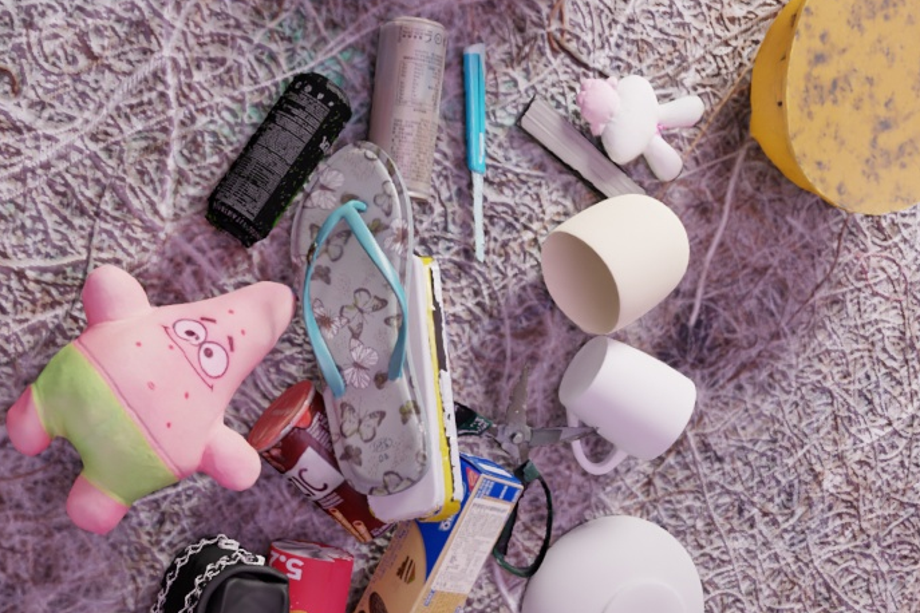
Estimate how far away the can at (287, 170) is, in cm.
92.8
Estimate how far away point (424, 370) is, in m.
0.909
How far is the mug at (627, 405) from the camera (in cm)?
104.4
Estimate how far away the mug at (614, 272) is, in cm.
102.3
